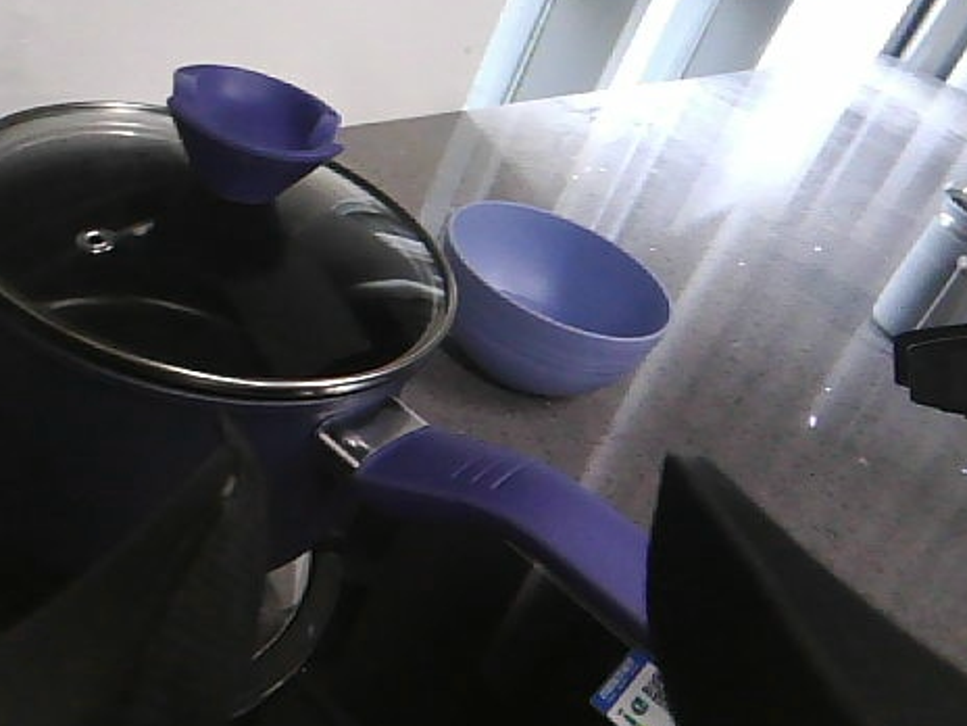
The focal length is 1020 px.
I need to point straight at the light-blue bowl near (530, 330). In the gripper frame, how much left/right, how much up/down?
4.0 cm right; 17.5 cm down
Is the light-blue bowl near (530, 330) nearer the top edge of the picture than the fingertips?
yes
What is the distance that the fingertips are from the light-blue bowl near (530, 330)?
about 44.5 cm
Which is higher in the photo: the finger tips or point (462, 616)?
the finger tips
